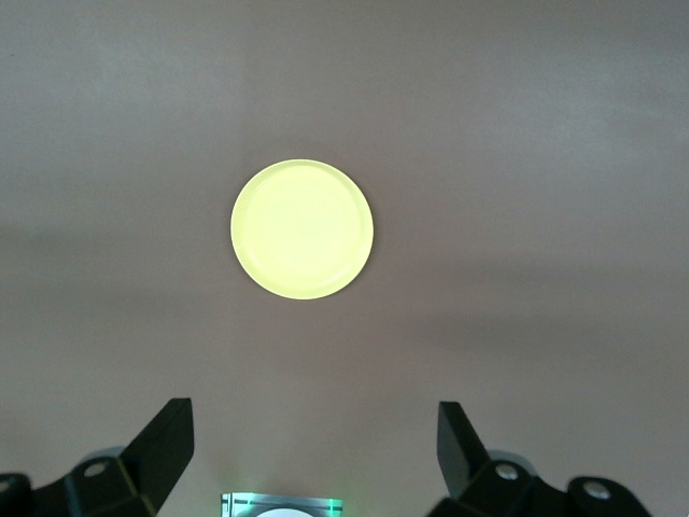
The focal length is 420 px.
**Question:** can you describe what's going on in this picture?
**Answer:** a round, pale yellow disc that looks like a plate sits on a plain greyish surface. two black gripper fingers reach in from the bottom corners, and a small object with a teal glow is partly visible between them at the bottom edge. the gripper isn't holding the disc.

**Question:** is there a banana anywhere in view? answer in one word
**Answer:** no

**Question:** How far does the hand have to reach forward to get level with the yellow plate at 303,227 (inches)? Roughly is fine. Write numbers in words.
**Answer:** sixteen inches

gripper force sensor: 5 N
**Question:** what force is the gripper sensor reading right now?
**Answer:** 5 newtons

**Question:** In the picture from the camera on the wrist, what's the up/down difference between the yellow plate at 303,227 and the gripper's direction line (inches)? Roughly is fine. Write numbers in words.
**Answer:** up by two inches

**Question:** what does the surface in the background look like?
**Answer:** a plain, smooth greyish surface

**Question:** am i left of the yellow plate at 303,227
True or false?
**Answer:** false

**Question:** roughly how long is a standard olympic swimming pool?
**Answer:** 50 metres

